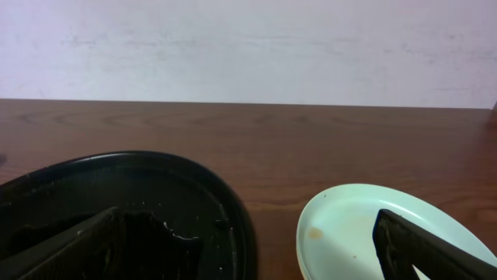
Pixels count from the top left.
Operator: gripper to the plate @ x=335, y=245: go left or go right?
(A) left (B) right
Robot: B
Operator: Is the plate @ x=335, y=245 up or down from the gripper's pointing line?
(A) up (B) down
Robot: B
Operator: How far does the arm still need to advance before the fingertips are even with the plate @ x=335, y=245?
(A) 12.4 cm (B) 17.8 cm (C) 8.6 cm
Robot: A
